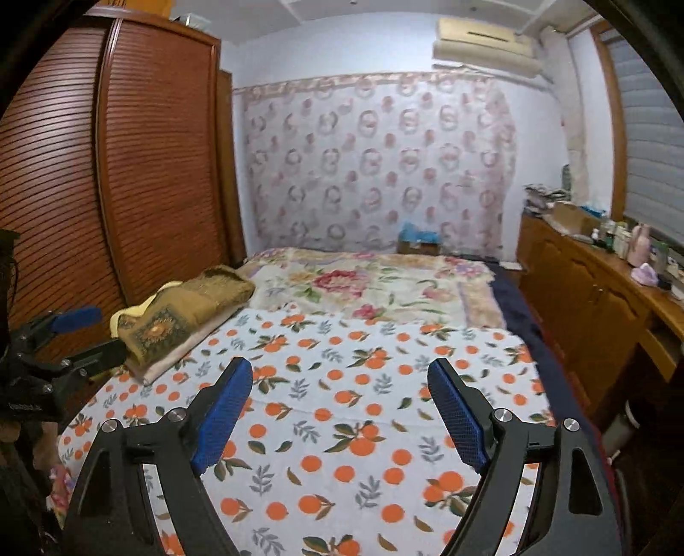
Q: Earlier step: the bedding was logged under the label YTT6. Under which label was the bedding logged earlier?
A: The bedding was logged under the label YTT6.
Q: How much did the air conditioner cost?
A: The photo can't tell me what the air conditioner cost.
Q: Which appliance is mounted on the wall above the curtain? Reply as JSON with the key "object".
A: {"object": "air conditioner"}
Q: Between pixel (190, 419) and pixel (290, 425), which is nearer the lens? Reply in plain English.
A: Looks like pixel (190, 419).
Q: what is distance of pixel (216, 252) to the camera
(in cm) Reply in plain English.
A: Maybe 131.0 cm.
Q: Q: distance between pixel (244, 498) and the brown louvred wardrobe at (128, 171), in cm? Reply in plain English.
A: Just about 105.4 cm.
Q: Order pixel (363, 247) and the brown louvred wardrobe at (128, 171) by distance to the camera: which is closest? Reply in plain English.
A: Closer: the brown louvred wardrobe at (128, 171)
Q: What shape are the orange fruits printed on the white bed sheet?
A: Round
